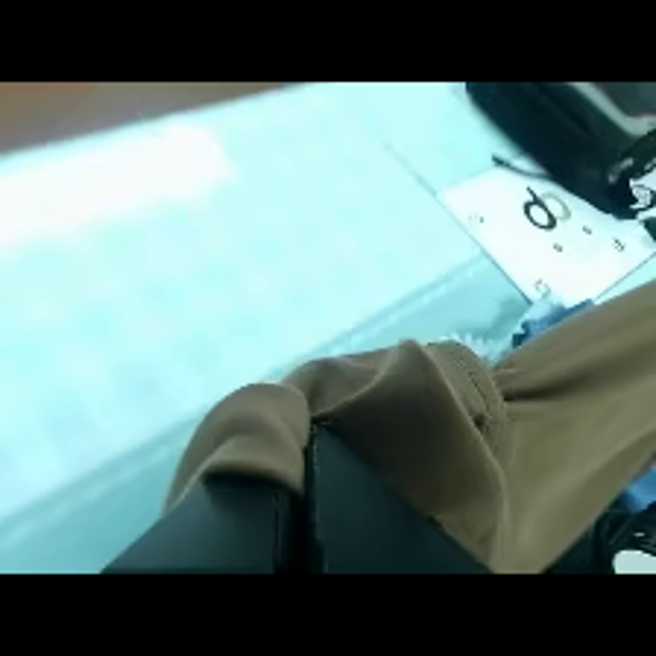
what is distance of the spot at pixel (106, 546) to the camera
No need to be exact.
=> 59cm from the camera.
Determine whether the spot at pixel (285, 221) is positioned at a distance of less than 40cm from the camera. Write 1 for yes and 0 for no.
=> 0
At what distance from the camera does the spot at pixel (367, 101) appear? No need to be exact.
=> It's 109cm away.
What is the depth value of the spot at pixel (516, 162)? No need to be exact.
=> I'd say 115cm.
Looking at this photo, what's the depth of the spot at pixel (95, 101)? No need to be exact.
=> It's about 87cm away.
